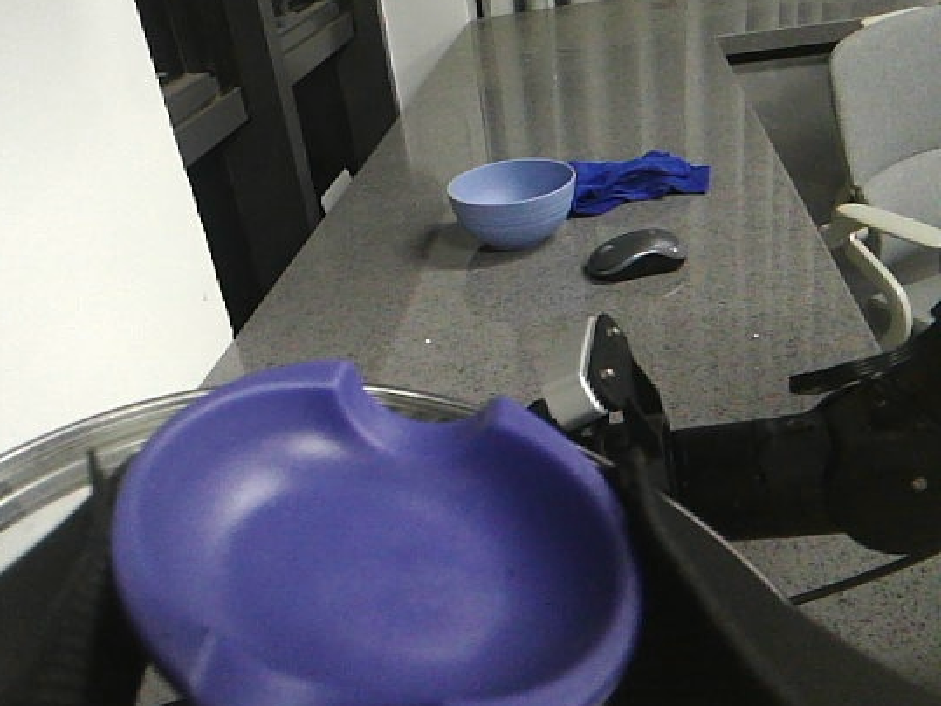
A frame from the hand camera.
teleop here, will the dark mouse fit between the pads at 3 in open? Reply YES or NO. YES
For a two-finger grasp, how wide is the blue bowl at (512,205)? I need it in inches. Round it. 5 in
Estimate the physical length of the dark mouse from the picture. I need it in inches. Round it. 4 in
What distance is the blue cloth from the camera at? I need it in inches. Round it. 42 in
